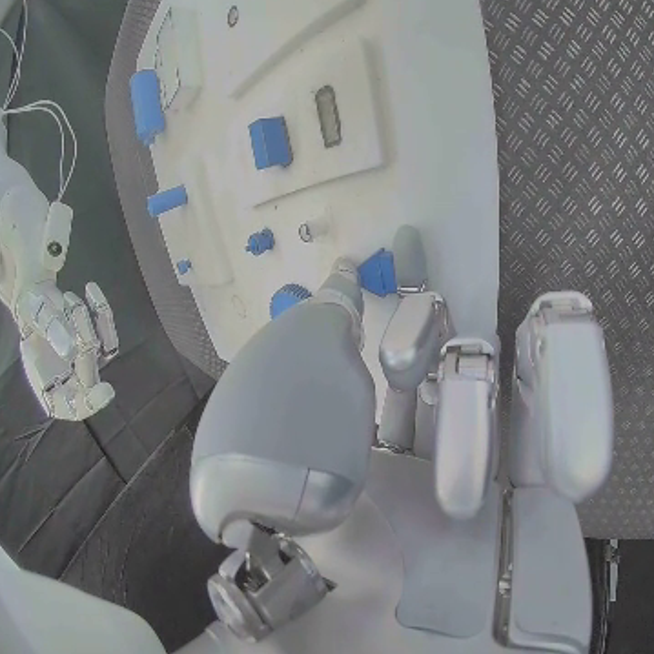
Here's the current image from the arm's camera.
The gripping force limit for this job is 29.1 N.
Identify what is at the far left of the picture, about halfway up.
It is a white robotic hand with jointed fingers.
distance camera the small blue block seen at <376, 270>
A rough figure will do.
approx. 119 mm
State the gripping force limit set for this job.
29.1 N
In the actual world, pixel <204, 334> is how far from the small blue block seen at <376, 270>? A rough figure will do.
approx. 351 mm
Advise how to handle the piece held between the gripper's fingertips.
Keep a gentle, steady pinch on its sides so it doesn't slip or tilt while moving.
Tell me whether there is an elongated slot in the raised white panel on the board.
Yes, the raised panel has an elongated slot in it.
What's the depth to pixel <370, 93>? A rough figure will do.
approx. 89 mm
